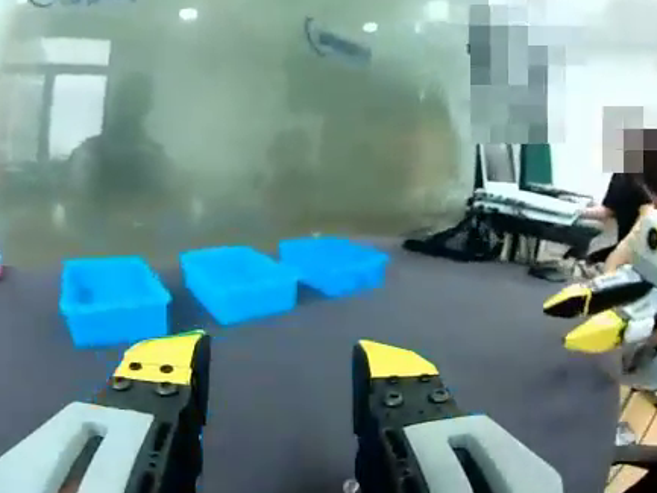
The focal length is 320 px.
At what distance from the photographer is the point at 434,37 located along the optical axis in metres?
0.98

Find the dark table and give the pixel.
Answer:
[3, 383]

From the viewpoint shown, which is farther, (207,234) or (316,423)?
(207,234)

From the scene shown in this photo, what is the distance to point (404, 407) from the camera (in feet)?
0.24

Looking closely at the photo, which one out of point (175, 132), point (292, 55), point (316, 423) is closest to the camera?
point (316, 423)

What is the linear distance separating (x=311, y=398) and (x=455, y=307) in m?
0.29

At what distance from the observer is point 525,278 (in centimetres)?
58.2

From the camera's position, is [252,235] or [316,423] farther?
[252,235]

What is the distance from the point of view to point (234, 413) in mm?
227

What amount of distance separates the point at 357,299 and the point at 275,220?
0.32 m

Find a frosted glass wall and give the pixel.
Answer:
(248, 79)

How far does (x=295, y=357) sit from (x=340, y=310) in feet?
0.44

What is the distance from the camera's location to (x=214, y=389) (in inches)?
9.89

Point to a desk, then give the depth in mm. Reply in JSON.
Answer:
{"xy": [533, 213], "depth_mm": 639}

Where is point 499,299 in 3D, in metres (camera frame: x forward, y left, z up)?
(0.484, -0.289, -0.096)

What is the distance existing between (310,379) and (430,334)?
17.2cm

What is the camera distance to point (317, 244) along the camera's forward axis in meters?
0.61

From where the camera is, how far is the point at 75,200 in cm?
42.3

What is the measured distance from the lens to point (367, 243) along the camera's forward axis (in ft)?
2.78

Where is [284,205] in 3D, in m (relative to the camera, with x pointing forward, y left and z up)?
(0.718, 0.099, 0.092)
